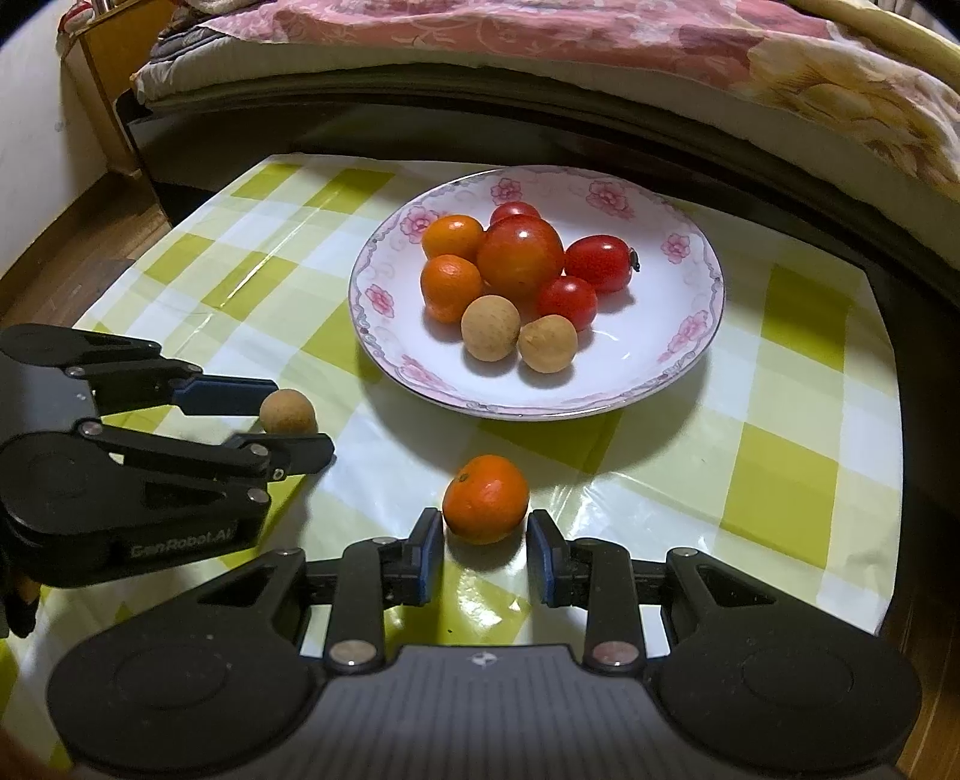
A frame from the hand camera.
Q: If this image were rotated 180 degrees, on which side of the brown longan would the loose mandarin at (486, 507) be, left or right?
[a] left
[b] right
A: a
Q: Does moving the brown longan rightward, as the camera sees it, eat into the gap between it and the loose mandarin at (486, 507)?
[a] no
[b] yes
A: b
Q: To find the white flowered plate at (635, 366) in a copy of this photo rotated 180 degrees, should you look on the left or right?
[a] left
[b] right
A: a
